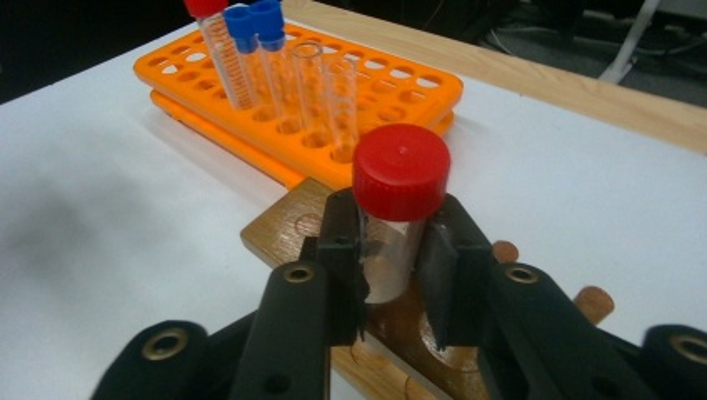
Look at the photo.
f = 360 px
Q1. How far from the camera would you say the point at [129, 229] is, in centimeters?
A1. ~24.1 centimeters

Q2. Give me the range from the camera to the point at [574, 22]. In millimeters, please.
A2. ~1306 millimeters

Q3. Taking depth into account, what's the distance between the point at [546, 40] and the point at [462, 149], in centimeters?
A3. ~173.0 centimeters

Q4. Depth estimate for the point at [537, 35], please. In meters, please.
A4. ~1.677 meters

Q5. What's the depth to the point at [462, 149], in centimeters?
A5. ~27.0 centimeters

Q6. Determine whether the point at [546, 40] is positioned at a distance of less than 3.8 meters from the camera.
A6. yes

